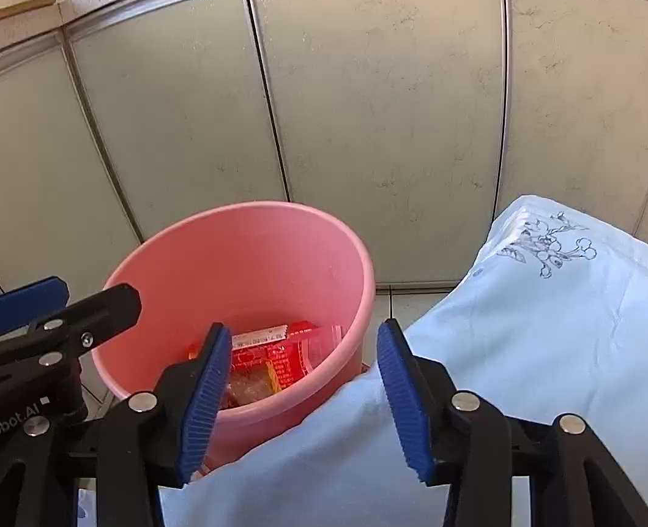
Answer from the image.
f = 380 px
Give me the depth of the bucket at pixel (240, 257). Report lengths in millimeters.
378 mm
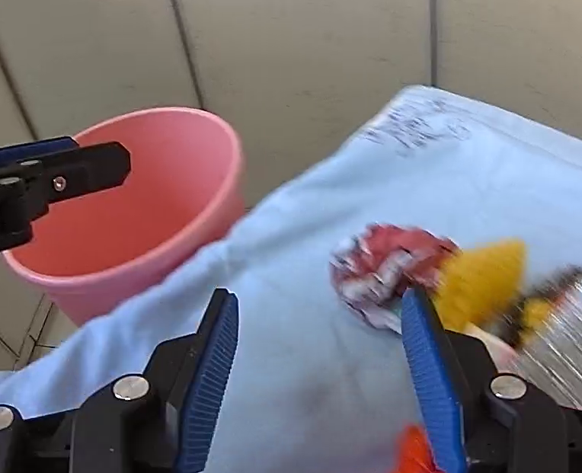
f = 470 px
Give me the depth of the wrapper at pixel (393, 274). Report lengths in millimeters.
218 mm
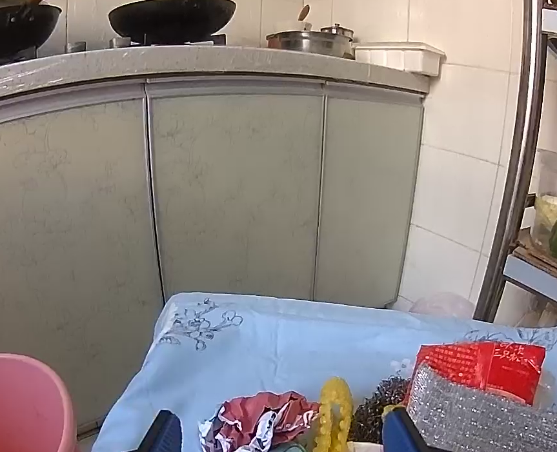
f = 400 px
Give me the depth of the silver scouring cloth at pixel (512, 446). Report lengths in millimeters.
162 mm
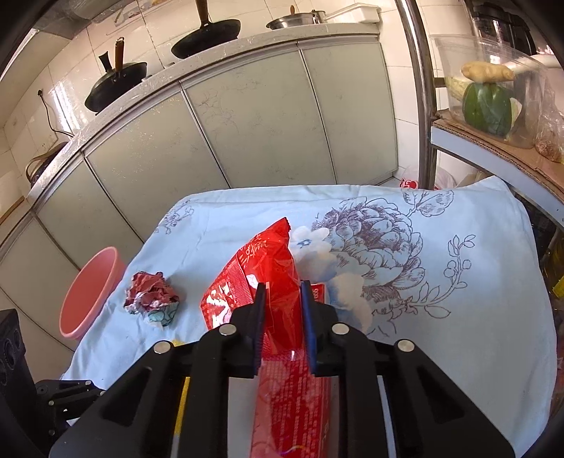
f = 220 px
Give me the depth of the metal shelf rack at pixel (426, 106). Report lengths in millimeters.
268 mm
